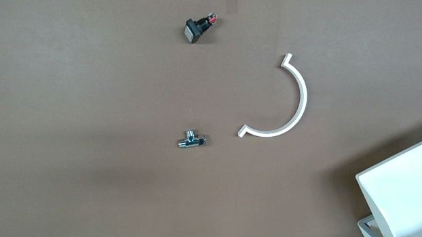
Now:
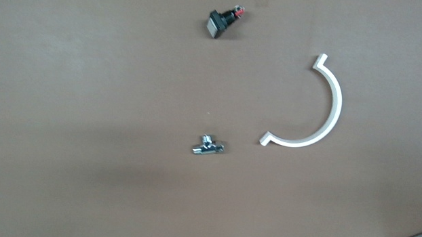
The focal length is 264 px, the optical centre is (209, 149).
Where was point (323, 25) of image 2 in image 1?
[287, 28]
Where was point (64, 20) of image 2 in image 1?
[54, 32]
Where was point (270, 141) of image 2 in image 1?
[246, 133]
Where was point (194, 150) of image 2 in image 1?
[179, 144]
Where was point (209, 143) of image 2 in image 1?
[193, 137]
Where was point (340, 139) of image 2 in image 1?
[309, 128]
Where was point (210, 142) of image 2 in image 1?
[193, 136]
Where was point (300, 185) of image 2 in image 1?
[276, 171]
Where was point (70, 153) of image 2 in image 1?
[66, 153]
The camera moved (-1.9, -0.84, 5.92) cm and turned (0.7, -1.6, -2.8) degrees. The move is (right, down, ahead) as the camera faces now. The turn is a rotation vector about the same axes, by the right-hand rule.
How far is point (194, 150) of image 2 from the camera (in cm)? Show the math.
In image 1: (179, 144)
Lens distortion: small
Without the rotation = (179, 144) rotated by (-0.7, 1.6, 2.8) degrees = (187, 146)
Parallax in x = 187 - 194 = -7 px, too small to triangulate
Depth by eye ≈ 51.9 cm
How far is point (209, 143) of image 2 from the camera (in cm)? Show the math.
In image 1: (193, 137)
Lens distortion: small
Without the rotation = (193, 137) rotated by (-0.7, 1.6, 2.8) degrees = (201, 140)
Parallax in x = 201 - 209 = -8 px, too small to triangulate
Depth by eye ≈ 51.0 cm
